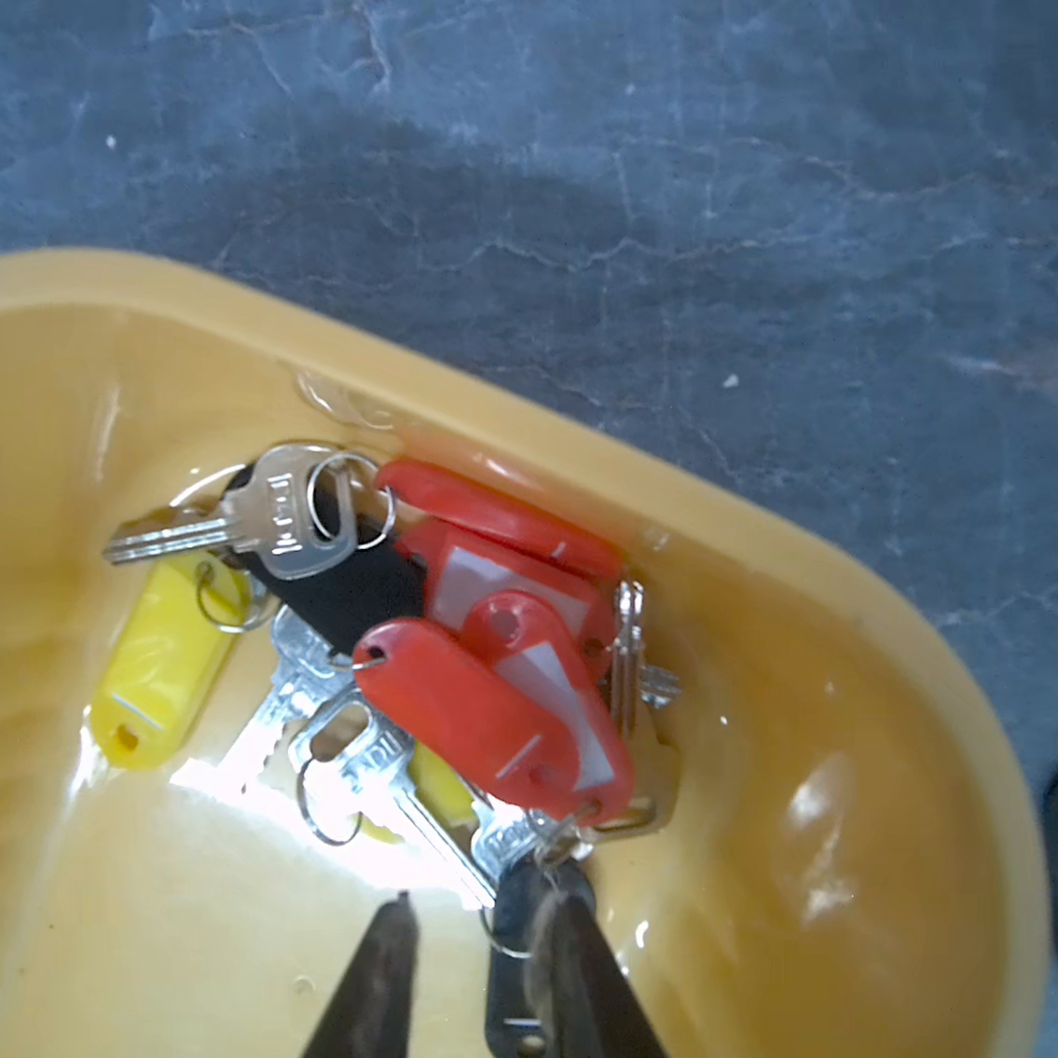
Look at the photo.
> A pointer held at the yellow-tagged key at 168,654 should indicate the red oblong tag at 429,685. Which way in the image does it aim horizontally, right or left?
right
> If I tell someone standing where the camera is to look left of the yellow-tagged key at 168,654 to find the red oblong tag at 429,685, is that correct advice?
no
